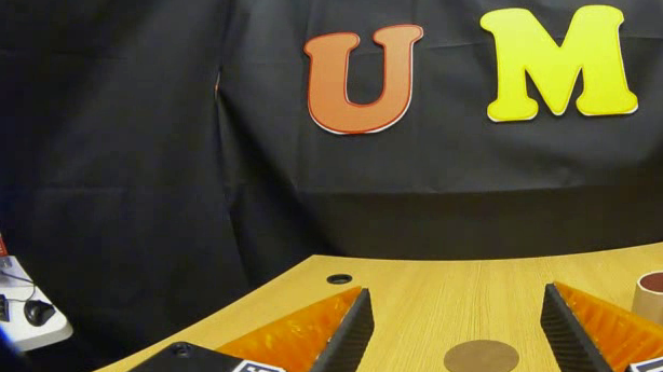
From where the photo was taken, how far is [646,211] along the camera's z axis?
0.51 meters

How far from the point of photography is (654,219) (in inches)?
19.78

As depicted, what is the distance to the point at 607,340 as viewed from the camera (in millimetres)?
77

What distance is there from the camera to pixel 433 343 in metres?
0.39

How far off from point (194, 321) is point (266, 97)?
0.66 meters

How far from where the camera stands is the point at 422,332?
417 millimetres

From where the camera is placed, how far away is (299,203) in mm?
819

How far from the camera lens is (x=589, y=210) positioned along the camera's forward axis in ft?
1.84

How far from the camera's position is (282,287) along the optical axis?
620 millimetres

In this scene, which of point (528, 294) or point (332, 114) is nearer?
point (528, 294)

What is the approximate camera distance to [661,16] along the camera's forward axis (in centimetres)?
42.4

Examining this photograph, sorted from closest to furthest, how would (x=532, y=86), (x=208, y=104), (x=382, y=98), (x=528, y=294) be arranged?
1. (x=528, y=294)
2. (x=532, y=86)
3. (x=382, y=98)
4. (x=208, y=104)

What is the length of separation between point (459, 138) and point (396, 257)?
1.062 ft

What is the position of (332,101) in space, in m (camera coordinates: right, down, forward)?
(-0.005, -0.216, 0.780)

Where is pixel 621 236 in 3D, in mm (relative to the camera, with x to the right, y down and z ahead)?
(596, 148, 539)

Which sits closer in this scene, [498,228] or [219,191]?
[498,228]

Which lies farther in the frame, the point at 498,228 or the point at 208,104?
the point at 208,104

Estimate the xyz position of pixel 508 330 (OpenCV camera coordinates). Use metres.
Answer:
(0.208, 0.225, 0.375)

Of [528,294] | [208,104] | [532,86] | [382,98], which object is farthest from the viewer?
[208,104]

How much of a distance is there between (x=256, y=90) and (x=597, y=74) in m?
0.81

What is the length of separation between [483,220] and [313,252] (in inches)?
16.44

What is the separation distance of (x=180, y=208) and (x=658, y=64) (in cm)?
117.9

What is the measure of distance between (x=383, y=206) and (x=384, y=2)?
0.55 metres
